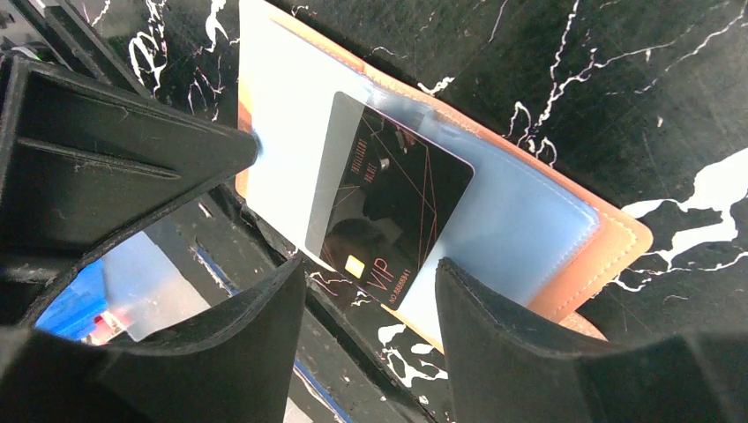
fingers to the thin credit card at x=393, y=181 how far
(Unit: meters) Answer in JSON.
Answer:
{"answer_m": 0.036}
